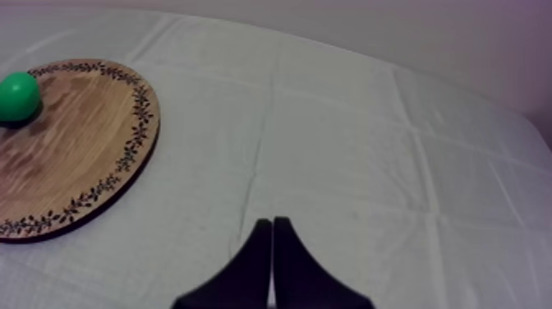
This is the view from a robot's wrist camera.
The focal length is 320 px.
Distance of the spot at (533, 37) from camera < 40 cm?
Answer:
No
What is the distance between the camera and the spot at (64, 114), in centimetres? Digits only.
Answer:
32.8
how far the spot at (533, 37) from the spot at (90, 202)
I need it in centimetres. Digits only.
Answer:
86.9
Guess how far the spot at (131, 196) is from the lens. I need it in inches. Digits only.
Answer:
11.2
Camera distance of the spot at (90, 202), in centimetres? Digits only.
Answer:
25.7
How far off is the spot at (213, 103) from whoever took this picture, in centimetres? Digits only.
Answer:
41.0
